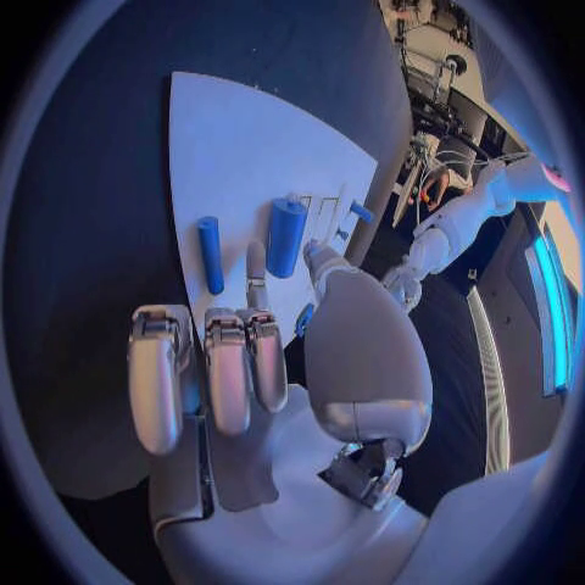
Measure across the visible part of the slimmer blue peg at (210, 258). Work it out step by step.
True size: about 5.0 cm
Edge pixels: (206, 217), (214, 294)
Apparent size = sqrt((214 - 206)^2 + (294 - 217)^2) = 77 px
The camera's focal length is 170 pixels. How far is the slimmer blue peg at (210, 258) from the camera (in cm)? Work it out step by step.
Depth = focal length * true size / apparent size = 170 * 5.0 / 77 = 11.0 cm
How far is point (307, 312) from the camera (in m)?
0.390
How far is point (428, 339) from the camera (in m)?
1.159
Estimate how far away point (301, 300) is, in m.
0.344
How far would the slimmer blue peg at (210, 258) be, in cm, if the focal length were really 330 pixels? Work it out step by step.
Depth = focal length * true size / apparent size = 330 * 5.0 / 77 = 21.4 cm
